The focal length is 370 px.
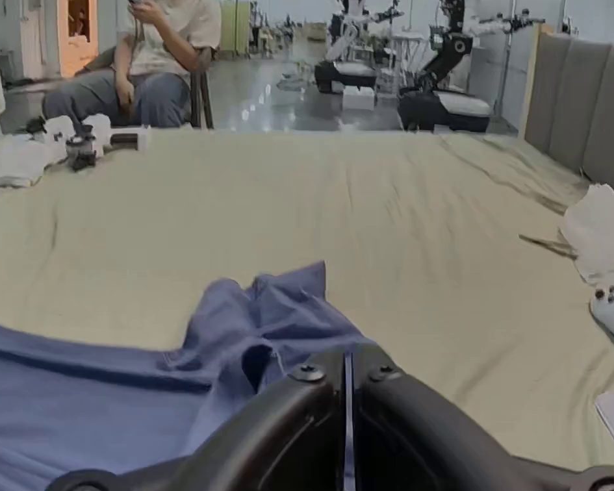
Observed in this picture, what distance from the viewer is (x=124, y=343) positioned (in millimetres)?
376

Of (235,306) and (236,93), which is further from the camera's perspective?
(236,93)

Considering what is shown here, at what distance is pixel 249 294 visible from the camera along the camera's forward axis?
438mm

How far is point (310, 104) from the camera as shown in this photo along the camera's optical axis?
3615mm

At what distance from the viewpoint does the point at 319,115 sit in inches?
126.20

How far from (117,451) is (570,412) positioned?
0.418m

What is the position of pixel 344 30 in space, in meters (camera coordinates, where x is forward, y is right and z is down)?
(3.604, 0.373, -2.367)

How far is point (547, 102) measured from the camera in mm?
847

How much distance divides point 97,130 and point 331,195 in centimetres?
65.2

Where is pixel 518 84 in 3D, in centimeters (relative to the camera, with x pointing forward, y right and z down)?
(266.8, 185.4, -139.1)

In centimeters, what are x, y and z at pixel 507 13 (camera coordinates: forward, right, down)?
(260.9, 184.5, -212.7)

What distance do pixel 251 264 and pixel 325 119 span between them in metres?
2.800

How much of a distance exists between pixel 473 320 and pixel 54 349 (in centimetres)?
48.2

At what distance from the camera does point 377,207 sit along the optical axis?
0.643 meters

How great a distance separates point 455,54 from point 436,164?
6.677 ft

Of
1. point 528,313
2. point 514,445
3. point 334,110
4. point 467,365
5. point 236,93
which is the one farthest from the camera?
point 236,93

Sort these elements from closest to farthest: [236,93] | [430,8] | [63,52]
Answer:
[236,93] < [430,8] < [63,52]

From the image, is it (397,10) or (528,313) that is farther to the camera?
(397,10)

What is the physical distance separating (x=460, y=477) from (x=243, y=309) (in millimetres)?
369

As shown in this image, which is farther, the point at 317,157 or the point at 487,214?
the point at 317,157

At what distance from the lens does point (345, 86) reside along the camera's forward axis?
3.731 meters

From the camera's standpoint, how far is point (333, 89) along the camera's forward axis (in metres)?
3.864

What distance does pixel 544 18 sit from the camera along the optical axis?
2.015m
